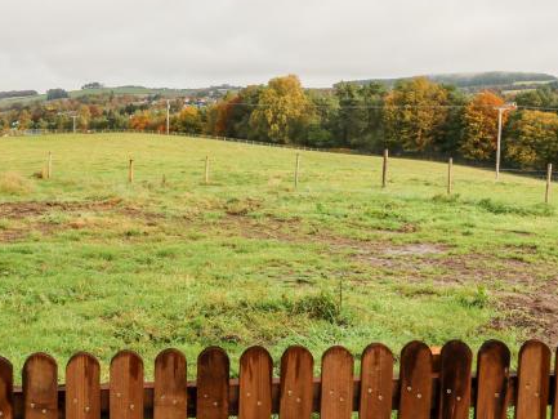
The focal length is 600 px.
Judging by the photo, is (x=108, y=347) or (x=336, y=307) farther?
(x=336, y=307)

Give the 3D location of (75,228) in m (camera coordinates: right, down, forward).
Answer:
(-4.75, 0.45, 13.80)

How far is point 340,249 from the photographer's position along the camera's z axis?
12462 millimetres

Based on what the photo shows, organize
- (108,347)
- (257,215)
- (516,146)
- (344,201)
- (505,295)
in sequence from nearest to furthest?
(108,347) < (505,295) < (257,215) < (344,201) < (516,146)

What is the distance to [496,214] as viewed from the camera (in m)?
18.2

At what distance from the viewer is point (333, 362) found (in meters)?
2.54

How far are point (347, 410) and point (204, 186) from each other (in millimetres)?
22733

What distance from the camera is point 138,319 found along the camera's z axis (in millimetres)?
6959

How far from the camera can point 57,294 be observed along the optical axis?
26.5 feet

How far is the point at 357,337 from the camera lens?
21.9ft

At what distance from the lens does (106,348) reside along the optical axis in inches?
239

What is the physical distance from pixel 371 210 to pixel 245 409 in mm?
15403

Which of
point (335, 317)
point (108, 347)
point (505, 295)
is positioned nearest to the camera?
point (108, 347)

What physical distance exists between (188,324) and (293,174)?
26.7 m

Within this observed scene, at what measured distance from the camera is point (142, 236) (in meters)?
13.0

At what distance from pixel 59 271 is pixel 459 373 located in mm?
8046

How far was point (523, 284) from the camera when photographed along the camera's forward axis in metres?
9.74

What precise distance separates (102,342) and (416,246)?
328 inches

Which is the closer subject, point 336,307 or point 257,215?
point 336,307

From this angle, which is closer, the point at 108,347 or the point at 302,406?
the point at 302,406

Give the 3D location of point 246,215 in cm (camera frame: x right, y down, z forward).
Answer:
(-92, 17, 1688)

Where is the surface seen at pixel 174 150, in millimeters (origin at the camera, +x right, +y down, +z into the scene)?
(-10144, -5753, 57420)

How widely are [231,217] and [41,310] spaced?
947 cm
